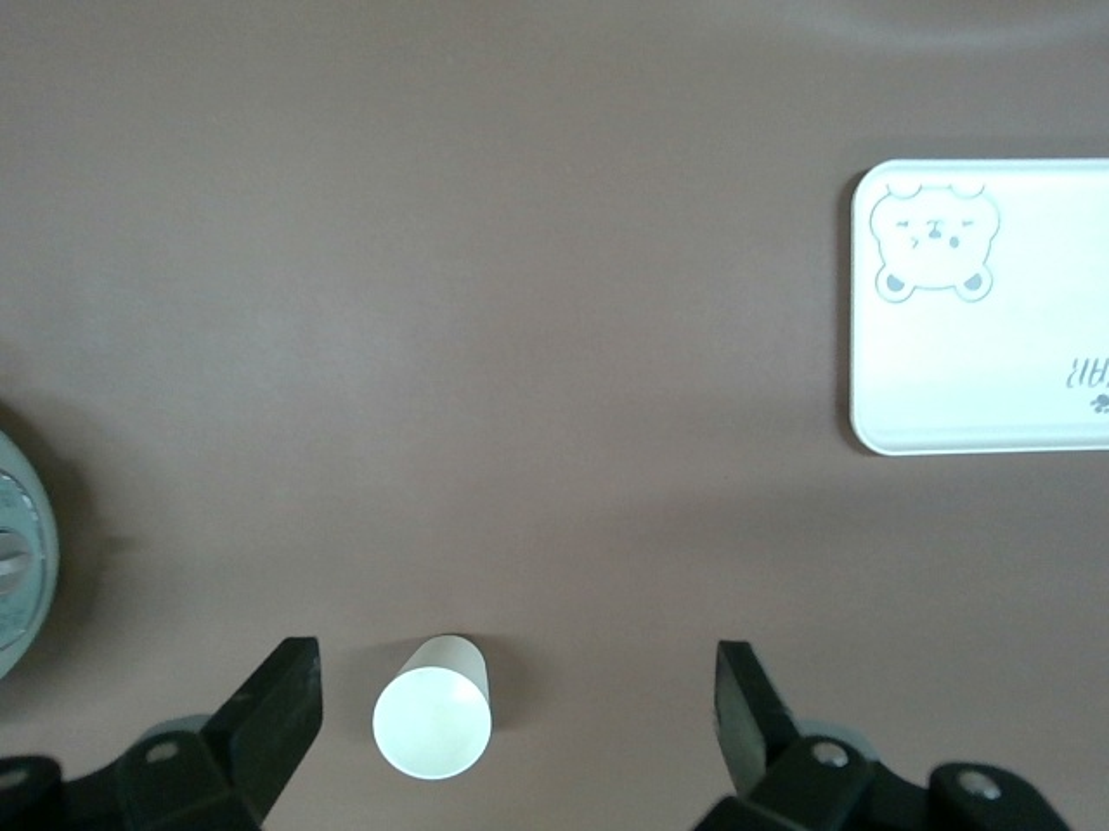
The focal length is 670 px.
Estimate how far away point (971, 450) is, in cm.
51.7
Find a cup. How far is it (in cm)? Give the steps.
Pixel: (434, 733)
Endpoints: (375, 707), (489, 707)
Apparent size = 489 − 375 = 114 px
Physical size ≈ 7.4 cm
Depth = focal length × physical size ÷ apparent size = 670 × 7.4 ÷ 114 = 43.5 cm
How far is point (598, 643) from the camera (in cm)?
52.2
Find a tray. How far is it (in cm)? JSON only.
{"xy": [978, 309], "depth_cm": 51.5}
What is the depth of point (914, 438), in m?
0.515
